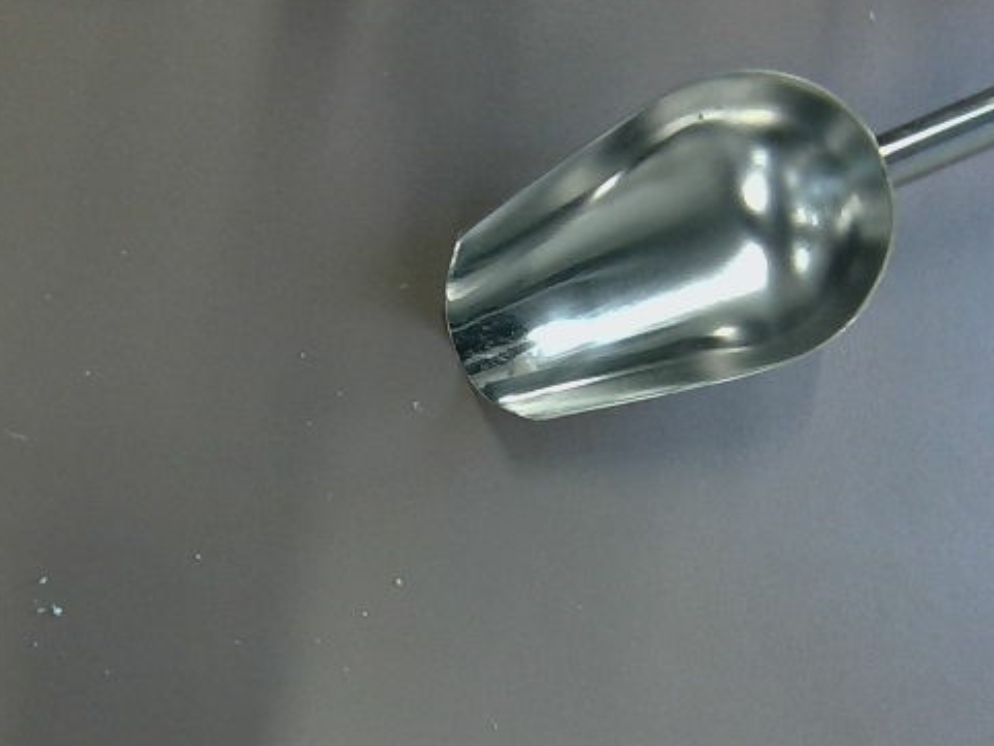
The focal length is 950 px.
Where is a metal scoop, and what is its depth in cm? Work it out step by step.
Position in the image: (675, 240)
Endpoints: (750, 73), (818, 345)
Size in the image = sqrt((818 - 750)**2 + (345 - 73)**2) = 280 px
Physical size ~ 9.1 cm
Depth = focal length * physical size / size in the image = 950 * 9.1 / 280 = 30.9 cm
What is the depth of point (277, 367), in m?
0.336
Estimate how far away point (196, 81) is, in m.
0.338
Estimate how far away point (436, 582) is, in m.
0.336
